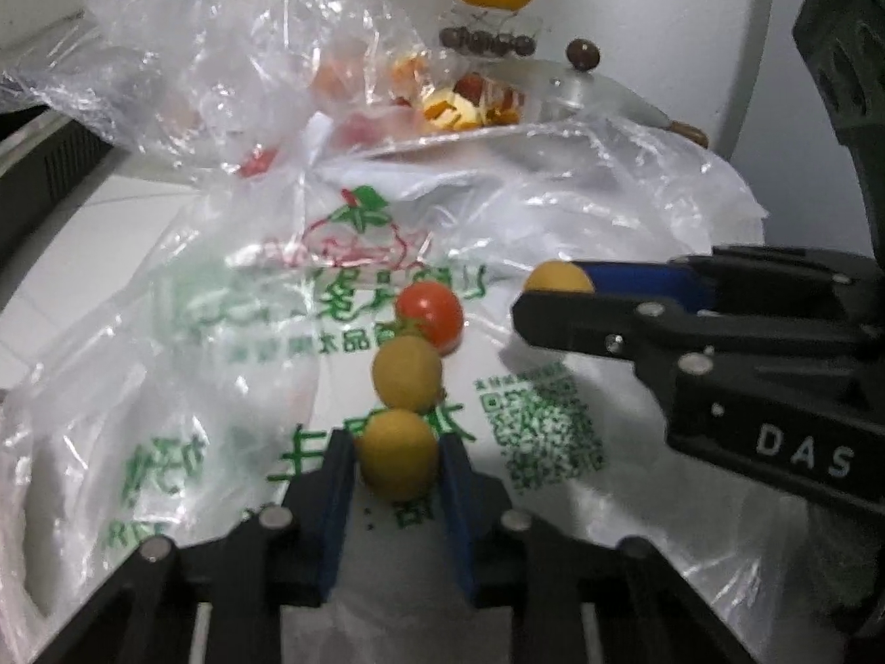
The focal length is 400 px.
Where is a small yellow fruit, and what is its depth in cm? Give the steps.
Position in the image: (396, 455)
Edges: (360, 462), (437, 448)
Apparent span = sqrt((437 - 360)^2 + (462 - 448)^2) = 78 px
True span: about 2.2 cm
Distance from the camera = focal length * true span / apparent span = 400 * 2.2 / 78 = 11.3 cm
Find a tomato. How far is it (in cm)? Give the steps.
Position in the image: (431, 314)
Edges: (405, 287), (461, 334)
Apparent span = sqrt((461 - 405)^2 + (334 - 287)^2) = 73 px
True span: about 2.7 cm
Distance from the camera = focal length * true span / apparent span = 400 * 2.7 / 73 = 14.8 cm
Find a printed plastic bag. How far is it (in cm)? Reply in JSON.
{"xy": [329, 312], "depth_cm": 17.3}
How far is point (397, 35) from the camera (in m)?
0.288
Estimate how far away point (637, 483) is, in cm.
12.2
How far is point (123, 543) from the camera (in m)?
0.101
